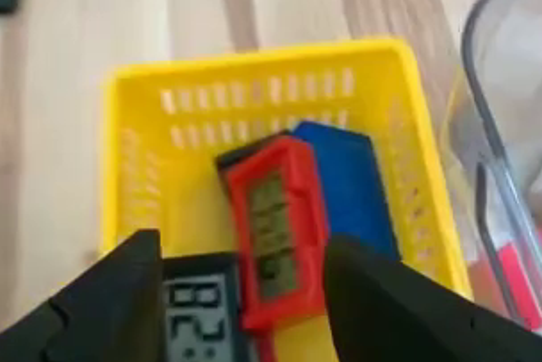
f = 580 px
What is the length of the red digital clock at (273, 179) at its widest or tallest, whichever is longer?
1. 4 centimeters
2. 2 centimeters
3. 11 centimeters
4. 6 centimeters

4

